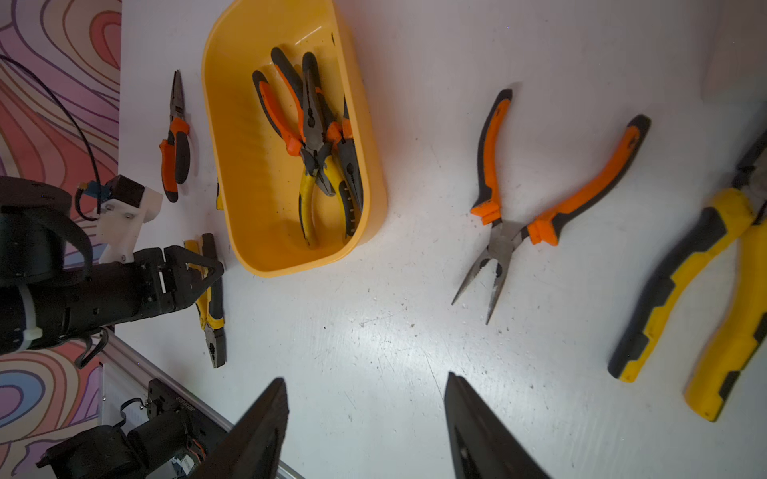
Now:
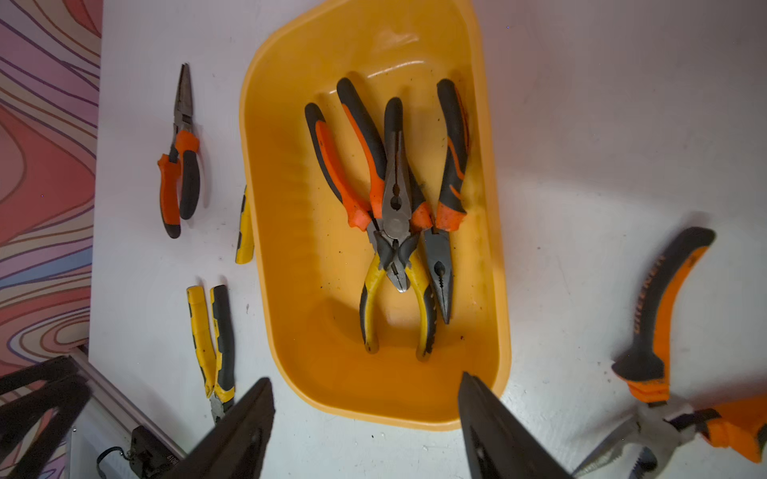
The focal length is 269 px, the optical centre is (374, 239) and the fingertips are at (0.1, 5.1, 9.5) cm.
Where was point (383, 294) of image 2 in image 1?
[319, 204]
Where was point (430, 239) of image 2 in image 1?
[341, 147]
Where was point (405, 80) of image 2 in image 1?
[318, 42]
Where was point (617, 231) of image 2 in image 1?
[462, 111]
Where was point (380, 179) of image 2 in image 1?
[302, 111]
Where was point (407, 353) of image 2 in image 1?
[338, 243]
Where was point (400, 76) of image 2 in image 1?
[315, 40]
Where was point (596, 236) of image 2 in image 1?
[450, 119]
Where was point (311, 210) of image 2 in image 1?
[265, 154]
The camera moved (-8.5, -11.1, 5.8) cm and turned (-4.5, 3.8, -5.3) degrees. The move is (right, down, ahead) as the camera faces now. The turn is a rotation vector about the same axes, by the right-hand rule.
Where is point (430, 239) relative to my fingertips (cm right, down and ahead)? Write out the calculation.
Same point in image 1: (341, 147)
Lens distortion: small
Without the rotation = (341, 147) rotated by (4.5, -3.8, 5.3) degrees = (331, 118)
Parallax in y = 118 - 239 = -121 px
Pixels from centre = 118 - 239 = -121 px
Depth = (focal length * move down - pixels from centre * move ahead) / parallax = (269 * (-11.1) - (-121) * 5.8) / (-121) = (-2985.9 - (-701.8)) / (-121) = -2284.1 / (-121) = 18.9 cm
Right of the camera = (x - centre x) * depth / focal length = (430 - 374) * 18.9 / 269 = 3.9 cm
Down from the camera = (y - centre y) * depth / focal length = (239 - 239) * 18.9 / 269 = 0.0 cm
From the fingertips = (right, down, depth) - fingertips = (3.9, 0.0, 18.9) - (0.1, 5.1, 9.5) = (3.8, -5.1, 9.4) cm
If I closed now, would that point be between the fingertips? no
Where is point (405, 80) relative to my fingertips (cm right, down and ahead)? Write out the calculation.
Same point in image 1: (318, 42)
Lens distortion: small
Without the rotation = (318, 42) rotated by (4.5, -3.8, 5.3) degrees = (316, -1)
Parallax in x = 316 - 405 = -89 px
Pixels from centre = 316 - 374 = -58 px
Depth = (focal length * move right - pixels from centre * move ahead) / parallax = (269 * (-8.5) - (-58) * 5.8) / (-89) = (-2286.5 - (-336.4)) / (-89) = -1950.1 / (-89) = 21.9 cm
Right of the camera: about 2.5 cm
Down from the camera: about -12.1 cm
From the fingertips = (right, down, depth) - fingertips = (2.5, -12.1, 21.9) - (0.1, 5.1, 9.5) = (2.4, -17.2, 12.4) cm
If I closed now, would that point be between the fingertips? no
